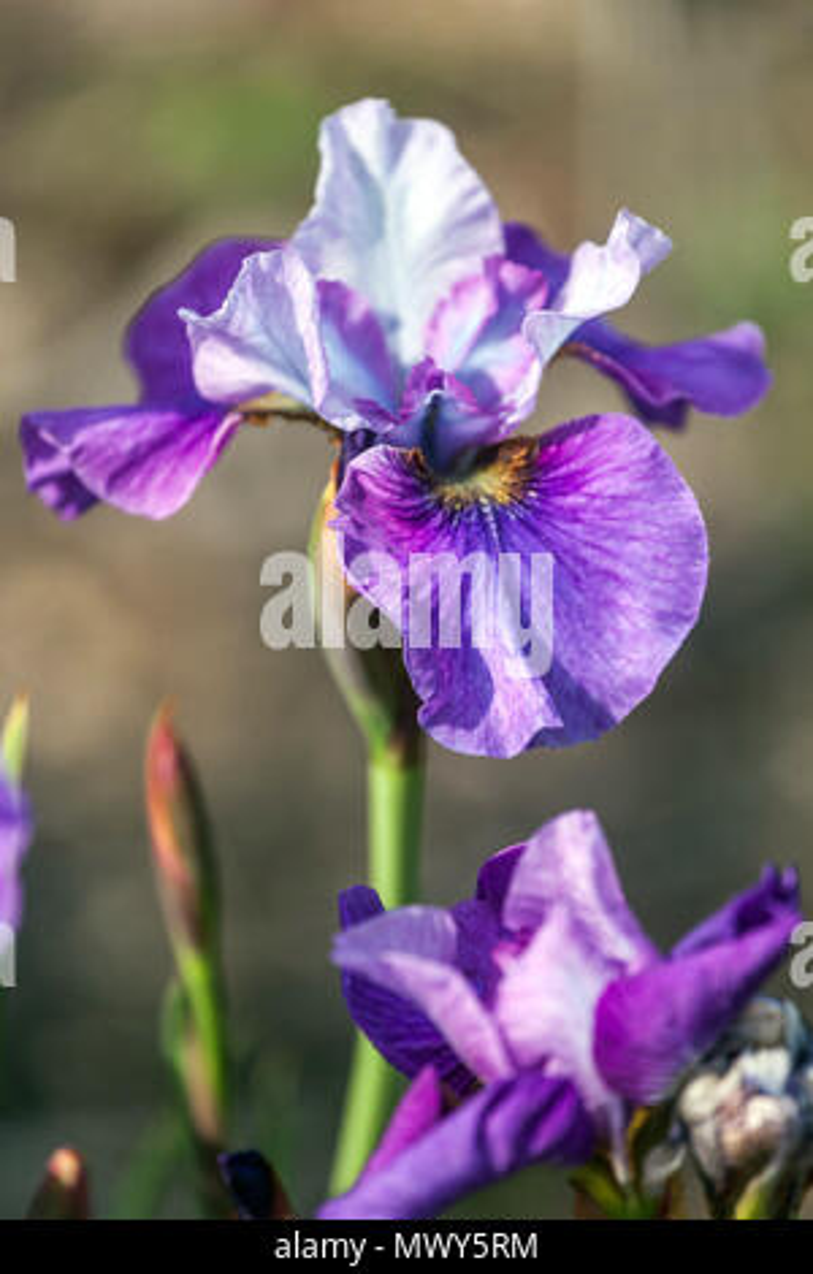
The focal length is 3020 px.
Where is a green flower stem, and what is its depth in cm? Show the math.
Position in the image: (397, 893)
Edges: (342, 1191), (402, 746)
Size in the image = √((402 - 342)² + (1191 - 746)²) = 449 px
Actual size ≈ 7.3 cm
Distance = focal length · actual size / size in the image = 3020 · 7.3 / 449 = 49.1 cm
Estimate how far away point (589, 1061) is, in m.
0.396
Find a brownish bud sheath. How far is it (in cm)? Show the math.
Position in the image: (180, 838)
Edges: (161, 708), (199, 952)
Size in the image = √((199 - 161)² + (952 - 708)²) = 247 px
Actual size ≈ 4.1 cm
Distance = focal length · actual size / size in the image = 3020 · 4.1 / 247 = 50.1 cm
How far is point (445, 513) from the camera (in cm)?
47.5
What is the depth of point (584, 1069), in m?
0.397
